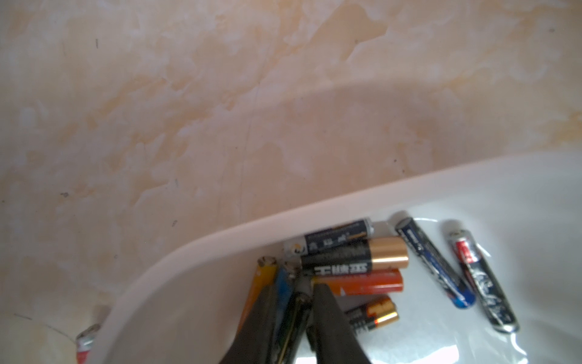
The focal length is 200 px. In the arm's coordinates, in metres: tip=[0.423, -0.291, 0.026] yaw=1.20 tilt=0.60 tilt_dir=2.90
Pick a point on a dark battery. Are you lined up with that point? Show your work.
Dark battery: pixel (293, 317)
Spot straight below the gripper: (292, 294)
Error right in the picture ≈ 0.000 m
Error up in the picture ≈ -0.009 m
Picture right, in the arm's axes = (cos(yaw), sin(yaw)) = (cos(1.20), sin(1.20)) = (0.362, 0.932)
Picture up, in the arm's axes = (-sin(yaw), cos(yaw)) = (-0.932, 0.362)
Move = error right * picture right + error up * picture up = 0.000 * (0.362, 0.932) + (-0.009) * (-0.932, 0.362) = (0.008, -0.003) m
New position = tip + move = (0.423, -0.291) + (0.008, -0.003) = (0.431, -0.294) m
Distance to move = sqrt(0.008^2 + (-0.003)^2) = 0.009 m
Lined up (within 0.02 m)? 0.009 < 0.02, so yes
